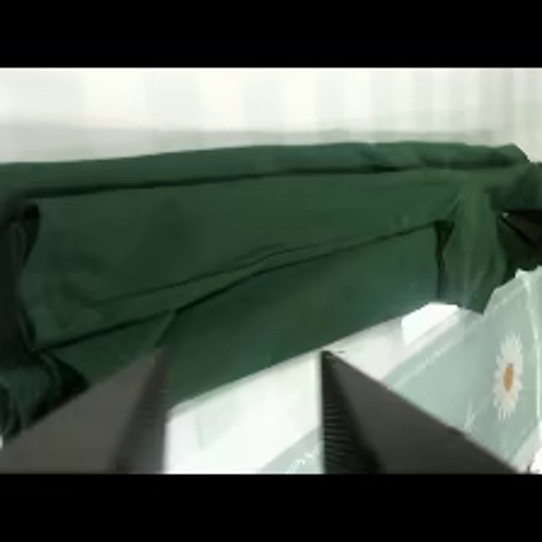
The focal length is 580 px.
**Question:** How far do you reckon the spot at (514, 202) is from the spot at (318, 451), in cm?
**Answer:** 36.4

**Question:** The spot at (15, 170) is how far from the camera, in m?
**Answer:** 0.259

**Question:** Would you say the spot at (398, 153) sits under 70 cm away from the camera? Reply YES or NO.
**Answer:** YES

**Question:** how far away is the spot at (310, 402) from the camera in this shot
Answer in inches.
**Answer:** 17.4

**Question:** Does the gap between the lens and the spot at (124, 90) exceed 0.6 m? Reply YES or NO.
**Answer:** NO

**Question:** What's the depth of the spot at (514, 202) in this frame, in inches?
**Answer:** 24.8

